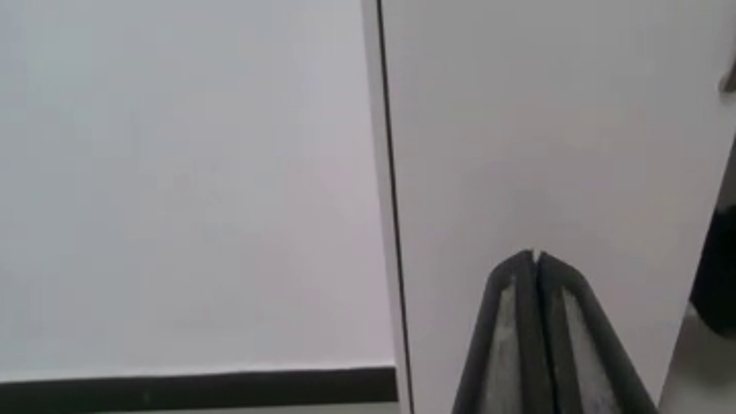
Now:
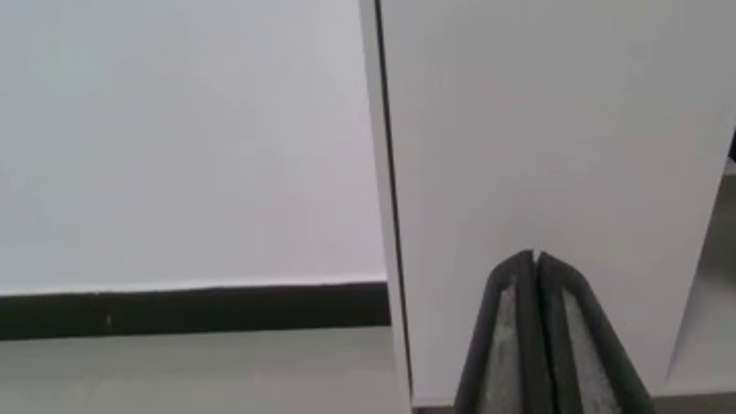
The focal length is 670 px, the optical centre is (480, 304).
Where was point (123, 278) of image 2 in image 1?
[161, 363]
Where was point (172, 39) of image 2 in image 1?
[213, 180]
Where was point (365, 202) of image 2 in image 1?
[377, 304]
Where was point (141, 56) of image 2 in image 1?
[186, 192]
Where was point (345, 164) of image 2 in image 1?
[360, 274]
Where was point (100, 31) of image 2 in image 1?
[152, 174]
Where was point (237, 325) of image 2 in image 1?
[261, 402]
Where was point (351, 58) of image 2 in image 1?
[368, 194]
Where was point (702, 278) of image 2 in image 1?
[673, 375]
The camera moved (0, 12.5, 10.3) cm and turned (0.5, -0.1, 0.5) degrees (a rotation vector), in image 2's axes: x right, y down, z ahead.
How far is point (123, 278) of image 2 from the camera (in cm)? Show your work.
Same point in image 1: (161, 363)
Lens distortion: small
Without the rotation = (161, 363) rotated by (-0.5, 0.1, -0.5) degrees = (163, 372)
Shift in y = 372 − 278 = 94 px
Pixels from centre = 372 − 304 = 68 px
Depth = (focal length × move down − pixels from centre × move ahead) / shift = (670 × 12.5 − 68 × 10.3) / 94 = (8375 − 700.4) / 94 = 7674.6 / 94 = 81.6 cm
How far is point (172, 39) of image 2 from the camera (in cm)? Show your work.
Same point in image 1: (213, 180)
Lens distortion: small
Without the rotation = (213, 180) rotated by (-0.5, 0.1, -0.5) degrees = (214, 188)
Shift in y = 188 − 39 = 149 px
Pixels from centre = 188 − 304 = -116 px
Depth = (focal length × move down − pixels from centre × move ahead) / shift = (670 × 12.5 − (-116) × 10.3) / 149 = (8375 − (-1194.8)) / 149 = 9569.8 / 149 = 64.2 cm
